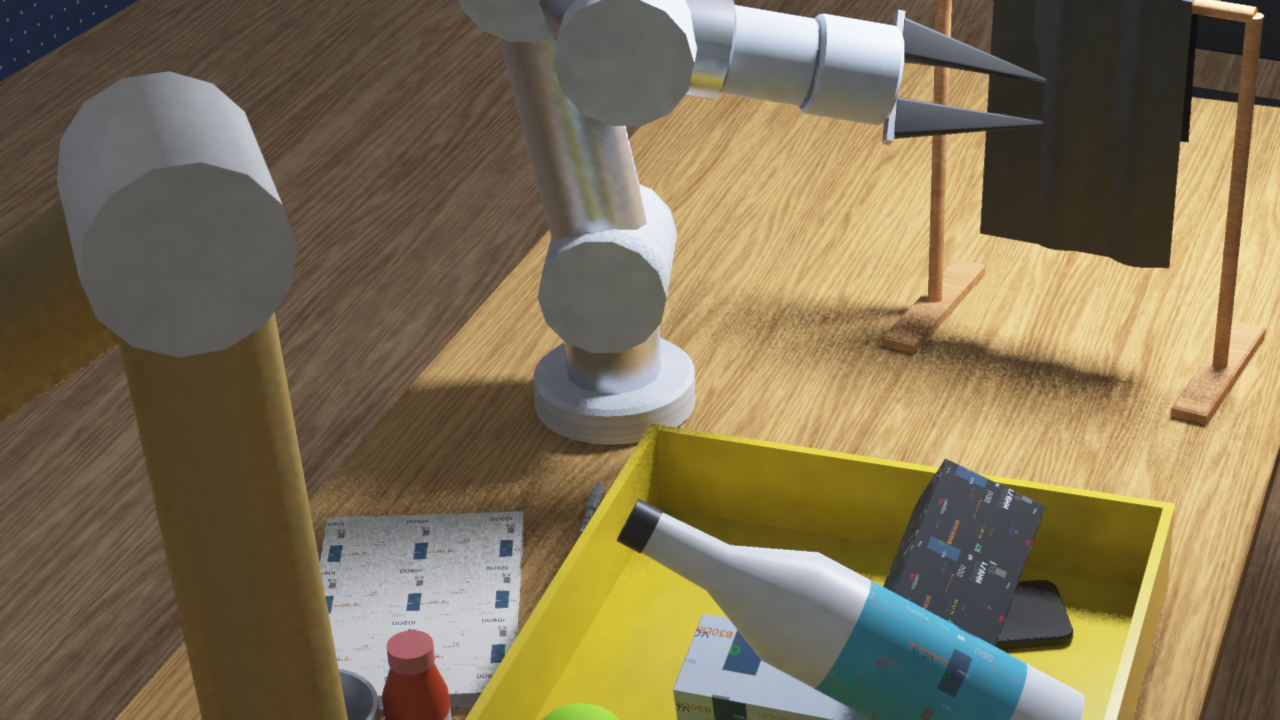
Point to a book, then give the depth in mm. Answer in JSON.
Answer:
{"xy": [425, 591], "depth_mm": 1796}

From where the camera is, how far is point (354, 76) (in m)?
4.92

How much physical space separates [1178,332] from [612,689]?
682 mm

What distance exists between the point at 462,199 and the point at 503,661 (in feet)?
9.39

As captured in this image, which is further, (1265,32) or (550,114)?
(1265,32)

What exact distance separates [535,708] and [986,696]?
0.35m

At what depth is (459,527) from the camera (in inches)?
73.50

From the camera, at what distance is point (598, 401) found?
1.98 meters

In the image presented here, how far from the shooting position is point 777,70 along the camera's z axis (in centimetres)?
179.7

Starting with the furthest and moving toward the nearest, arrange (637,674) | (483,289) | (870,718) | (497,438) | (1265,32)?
(483,289), (1265,32), (497,438), (637,674), (870,718)

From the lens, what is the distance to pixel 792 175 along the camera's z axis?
239.8cm

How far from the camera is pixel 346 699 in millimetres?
1576

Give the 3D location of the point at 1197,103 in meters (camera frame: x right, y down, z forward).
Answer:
(0.577, -0.265, 2.508)

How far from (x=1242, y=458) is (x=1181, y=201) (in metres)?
0.45

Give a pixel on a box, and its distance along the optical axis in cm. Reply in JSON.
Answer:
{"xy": [965, 550], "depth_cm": 160.4}

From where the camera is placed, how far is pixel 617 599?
1.80 metres

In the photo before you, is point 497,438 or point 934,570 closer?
point 934,570

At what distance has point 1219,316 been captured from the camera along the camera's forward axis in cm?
200.8

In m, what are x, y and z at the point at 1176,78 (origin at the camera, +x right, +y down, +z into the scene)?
(0.425, -0.223, 1.923)
